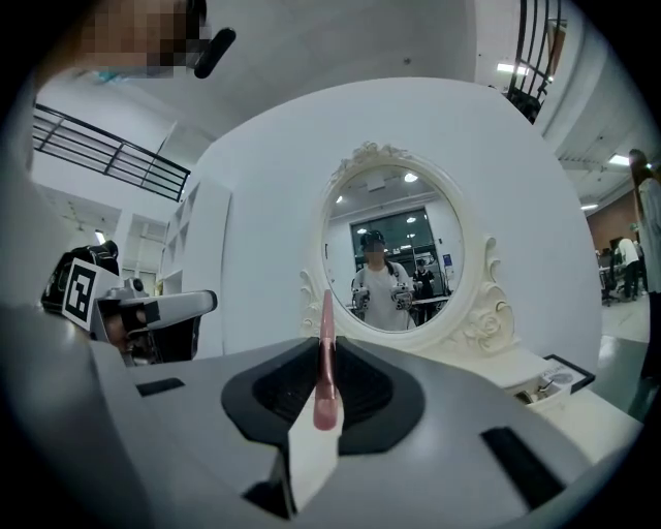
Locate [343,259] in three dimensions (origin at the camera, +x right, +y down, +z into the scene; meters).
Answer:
(0.042, -0.005, 0.549)

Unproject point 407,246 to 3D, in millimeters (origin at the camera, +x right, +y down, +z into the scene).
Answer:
(241, -47, 466)

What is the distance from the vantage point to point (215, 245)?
2.869ft

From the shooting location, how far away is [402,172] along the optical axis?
488mm

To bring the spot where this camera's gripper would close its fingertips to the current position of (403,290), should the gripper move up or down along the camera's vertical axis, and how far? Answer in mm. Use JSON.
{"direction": "down", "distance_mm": 38}

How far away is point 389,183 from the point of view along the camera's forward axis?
51.2cm

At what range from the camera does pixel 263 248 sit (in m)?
0.736

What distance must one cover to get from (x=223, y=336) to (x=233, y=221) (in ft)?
2.418

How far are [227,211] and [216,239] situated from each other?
0.235 metres

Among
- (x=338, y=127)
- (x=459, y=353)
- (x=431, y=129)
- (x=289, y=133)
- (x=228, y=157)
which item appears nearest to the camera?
(x=459, y=353)

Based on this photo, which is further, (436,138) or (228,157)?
(228,157)

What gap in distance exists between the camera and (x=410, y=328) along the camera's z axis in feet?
1.353

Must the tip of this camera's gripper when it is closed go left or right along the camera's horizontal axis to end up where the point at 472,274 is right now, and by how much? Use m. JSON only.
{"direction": "right", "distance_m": 0.377}

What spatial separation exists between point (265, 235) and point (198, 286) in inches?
20.49

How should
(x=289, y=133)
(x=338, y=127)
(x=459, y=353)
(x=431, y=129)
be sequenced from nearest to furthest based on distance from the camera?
(x=459, y=353)
(x=431, y=129)
(x=338, y=127)
(x=289, y=133)

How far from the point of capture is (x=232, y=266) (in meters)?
0.839

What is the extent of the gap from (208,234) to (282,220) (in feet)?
1.867

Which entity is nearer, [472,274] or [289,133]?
[472,274]

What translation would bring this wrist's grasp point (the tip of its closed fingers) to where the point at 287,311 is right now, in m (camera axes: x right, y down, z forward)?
(-0.174, 0.154, 0.506)

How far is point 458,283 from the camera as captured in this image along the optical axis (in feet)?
1.190

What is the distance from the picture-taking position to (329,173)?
63.1cm

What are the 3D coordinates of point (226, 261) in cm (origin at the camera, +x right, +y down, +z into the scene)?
(-66.4, 0.5, 88.0)

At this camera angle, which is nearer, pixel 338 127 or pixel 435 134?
pixel 435 134

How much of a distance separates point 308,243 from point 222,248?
2.387 feet

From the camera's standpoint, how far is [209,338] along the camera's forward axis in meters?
0.720

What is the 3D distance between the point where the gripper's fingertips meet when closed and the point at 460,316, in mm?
409

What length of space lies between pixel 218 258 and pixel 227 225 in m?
0.241
